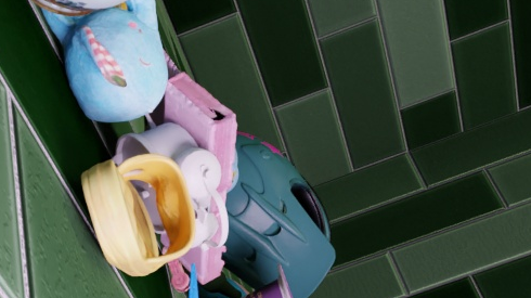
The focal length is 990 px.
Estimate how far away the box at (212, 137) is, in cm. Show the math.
Endpoints: (181, 71), (203, 285)
True size ≈ 23.2 cm
Size in the image = √((203 - 181)² + (285 - 71)²) = 215 px
Depth = focal length · true size / size in the image = 990 · 23.2 / 215 = 106.8 cm
